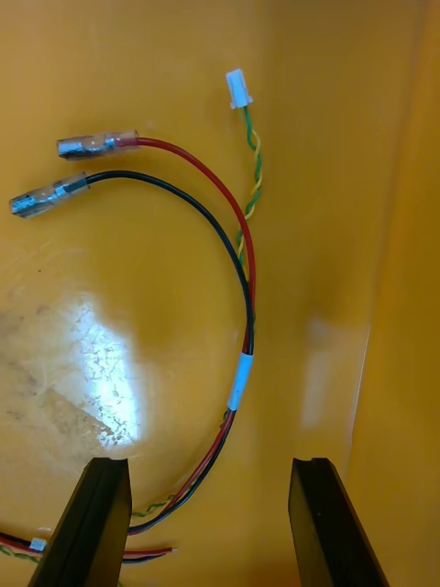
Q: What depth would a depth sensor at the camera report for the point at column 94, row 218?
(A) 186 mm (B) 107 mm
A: B
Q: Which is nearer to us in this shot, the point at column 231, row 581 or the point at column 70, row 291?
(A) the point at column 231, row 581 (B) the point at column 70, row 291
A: B
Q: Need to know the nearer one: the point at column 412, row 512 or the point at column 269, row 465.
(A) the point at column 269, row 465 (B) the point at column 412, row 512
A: B
